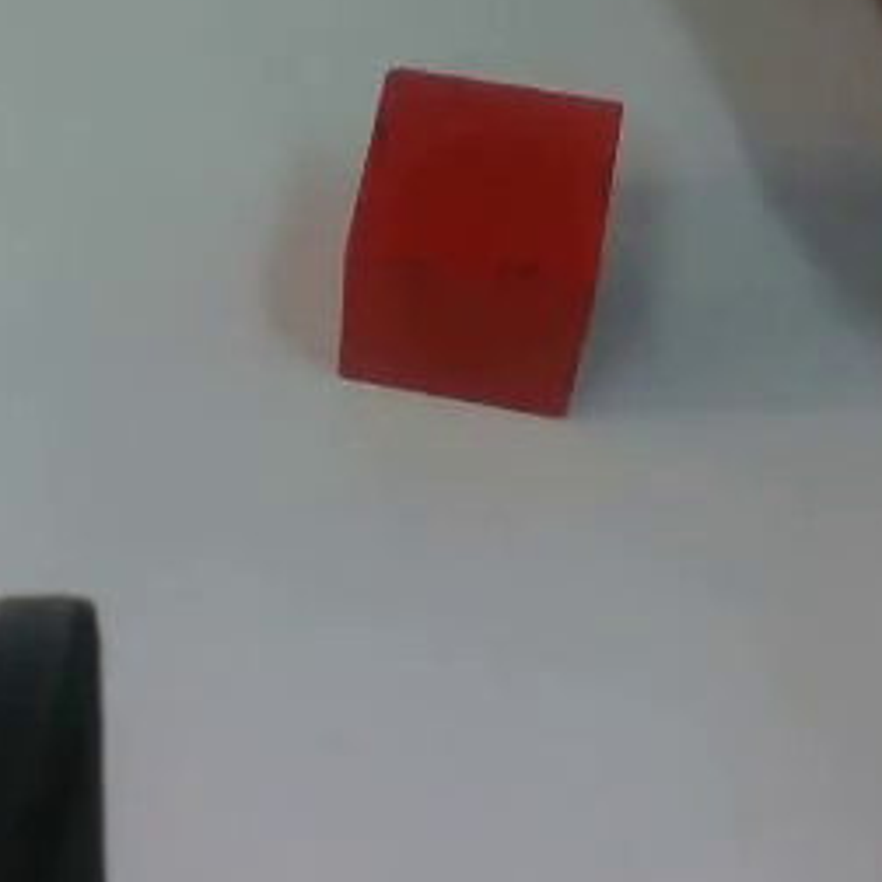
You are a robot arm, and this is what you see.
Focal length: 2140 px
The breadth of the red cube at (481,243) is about 49 mm.
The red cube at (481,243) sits 420 mm from the camera.
